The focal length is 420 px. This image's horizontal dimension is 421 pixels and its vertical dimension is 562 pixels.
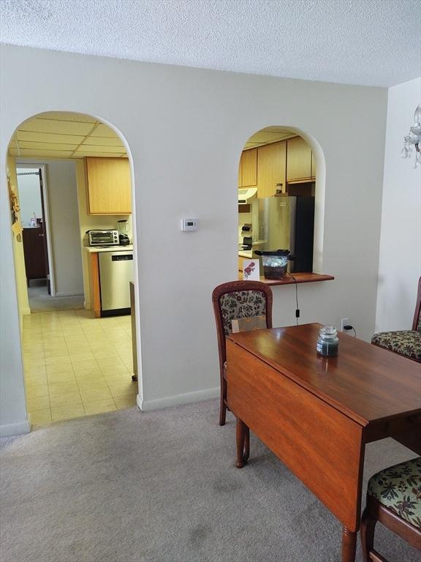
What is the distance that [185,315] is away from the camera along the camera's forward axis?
3172 mm

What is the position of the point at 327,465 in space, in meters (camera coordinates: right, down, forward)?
(0.44, 0.69, 1.58)

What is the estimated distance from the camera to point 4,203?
263cm

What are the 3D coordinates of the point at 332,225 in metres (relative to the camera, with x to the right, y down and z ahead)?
(1.04, -0.47, 3.60)

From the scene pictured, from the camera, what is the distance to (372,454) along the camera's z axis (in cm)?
252

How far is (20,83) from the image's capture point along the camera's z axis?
2553mm

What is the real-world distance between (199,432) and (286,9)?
2507mm

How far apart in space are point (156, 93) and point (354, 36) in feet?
4.21

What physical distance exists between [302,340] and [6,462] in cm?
187

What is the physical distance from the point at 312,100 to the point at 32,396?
128 inches

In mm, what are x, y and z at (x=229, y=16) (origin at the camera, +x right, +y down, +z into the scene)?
(97, -1370, 2191)

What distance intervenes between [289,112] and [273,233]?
47.0 inches

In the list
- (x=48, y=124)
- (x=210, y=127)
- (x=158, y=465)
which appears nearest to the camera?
(x=158, y=465)

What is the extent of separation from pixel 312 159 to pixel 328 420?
313 centimetres

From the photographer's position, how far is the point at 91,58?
269 centimetres

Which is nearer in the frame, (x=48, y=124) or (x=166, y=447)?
(x=166, y=447)

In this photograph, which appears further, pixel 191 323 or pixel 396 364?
pixel 191 323

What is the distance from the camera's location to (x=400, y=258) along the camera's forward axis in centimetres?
361

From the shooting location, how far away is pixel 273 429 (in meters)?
1.94

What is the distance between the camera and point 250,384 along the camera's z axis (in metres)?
2.13

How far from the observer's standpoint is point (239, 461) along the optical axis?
2.40m

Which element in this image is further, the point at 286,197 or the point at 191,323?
the point at 286,197

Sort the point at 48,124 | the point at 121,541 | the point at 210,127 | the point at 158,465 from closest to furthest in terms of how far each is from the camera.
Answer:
the point at 121,541
the point at 158,465
the point at 210,127
the point at 48,124
